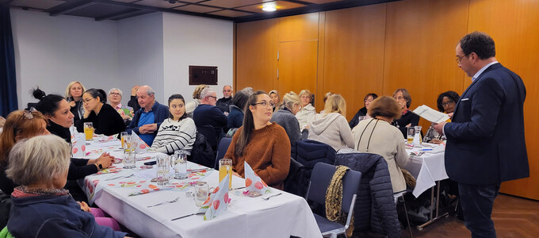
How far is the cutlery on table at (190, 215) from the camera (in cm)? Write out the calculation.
Edge pixels: (171, 219), (205, 212)
Real span: about 17.0 cm
Span in the image = sqrt((205 - 171)^2 + (219 - 212)^2) = 35 px
Focal length: about 390 px
Depth = focal length * real span / span in the image = 390 * 17.0 / 35 = 189.4 cm
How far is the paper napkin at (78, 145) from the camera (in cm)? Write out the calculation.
Edge pixels: (79, 132), (79, 157)
Real span: about 22.6 cm
Span in the image = 157 - 132 = 25 px
Depth = focal length * real span / span in the image = 390 * 22.6 / 25 = 352.6 cm
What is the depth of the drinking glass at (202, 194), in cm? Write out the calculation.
Edge pixels: (202, 181), (199, 207)
Real span: about 13.5 cm
Span in the image = sqrt((202 - 199)^2 + (207 - 181)^2) = 26 px
Depth = focal length * real span / span in the image = 390 * 13.5 / 26 = 202.5 cm
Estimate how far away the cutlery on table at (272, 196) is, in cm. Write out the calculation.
Edge pixels: (263, 199), (282, 193)
Real span: about 11.3 cm
Span in the image = sqrt((282 - 263)^2 + (199 - 193)^2) = 20 px
Depth = focal length * real span / span in the image = 390 * 11.3 / 20 = 220.3 cm
